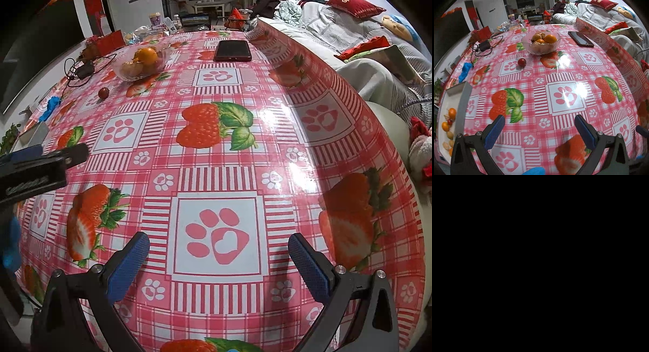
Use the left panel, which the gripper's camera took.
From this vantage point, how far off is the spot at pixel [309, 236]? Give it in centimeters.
11.6 centimeters

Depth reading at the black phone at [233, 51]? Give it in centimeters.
27.4 centimeters

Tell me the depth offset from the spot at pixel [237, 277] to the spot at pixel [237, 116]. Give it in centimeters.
7.3 centimeters

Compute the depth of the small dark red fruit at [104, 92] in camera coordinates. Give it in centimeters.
21.9 centimeters

